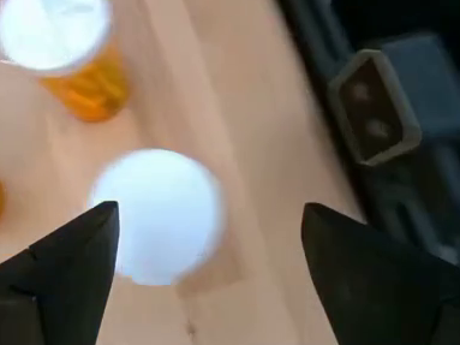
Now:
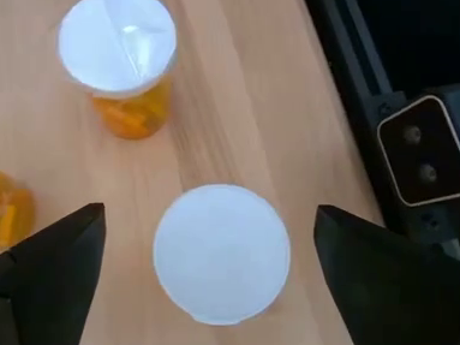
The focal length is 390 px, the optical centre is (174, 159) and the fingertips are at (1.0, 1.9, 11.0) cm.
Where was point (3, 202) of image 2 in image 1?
out of view
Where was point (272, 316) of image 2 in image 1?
[234, 283]
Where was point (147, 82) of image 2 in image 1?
[80, 57]
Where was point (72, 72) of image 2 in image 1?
[10, 55]
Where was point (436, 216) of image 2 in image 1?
[400, 178]
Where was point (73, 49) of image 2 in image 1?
[12, 34]
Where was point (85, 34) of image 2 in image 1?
[21, 18]
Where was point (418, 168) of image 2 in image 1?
[367, 124]
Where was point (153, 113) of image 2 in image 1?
[111, 94]
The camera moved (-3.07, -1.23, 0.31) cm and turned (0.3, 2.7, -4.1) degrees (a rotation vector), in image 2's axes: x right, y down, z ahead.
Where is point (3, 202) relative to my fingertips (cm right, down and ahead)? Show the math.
Same point in image 1: out of view, so can't triangulate
Depth ≈ 16.9 cm
Right of the camera = (x - centre x) * depth / focal length = (3 - 174) * 16.9 / 390 = -7.4 cm
Down from the camera = (y - centre y) * depth / focal length = (202 - 159) * 16.9 / 390 = 1.9 cm
From the fingertips = (right, down, depth) - fingertips = (-7.4, 1.9, 16.9) - (1.0, 1.9, 11.0) = (-8.4, 0.0, 5.9) cm
Would the fingertips close on that exact spot? no
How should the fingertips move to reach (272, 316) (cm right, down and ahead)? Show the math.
Same point in image 1: (234, 283)
Lens distortion: small
Without the rotation = (234, 283) rotated by (-0.3, -2.7, 4.1) degrees = (206, 288)
Parallax in x = 206 - 272 = -66 px
Pixels from centre = 206 - 174 = 32 px
Depth = (focal length * move right - pixels from centre * move ahead) / parallax = (390 * (-3.07) - 32 * 0.31) / (-66) = (-1197.3 - 9.92) / (-66) = -1207.22 / (-66) = 18.3 cm
Right of the camera = (x - centre x) * depth / focal length = (272 - 174) * 18.3 / 390 = 4.6 cm
Down from the camera = (y - centre y) * depth / focal length = (316 - 159) * 18.3 / 390 = 7.4 cm
From the fingertips = (right, down, depth) - fingertips = (4.6, 7.4, 18.3) - (1.0, 1.9, 11.0) = (3.6, 5.5, 7.3) cm
Would the fingertips close on that exact spot? no
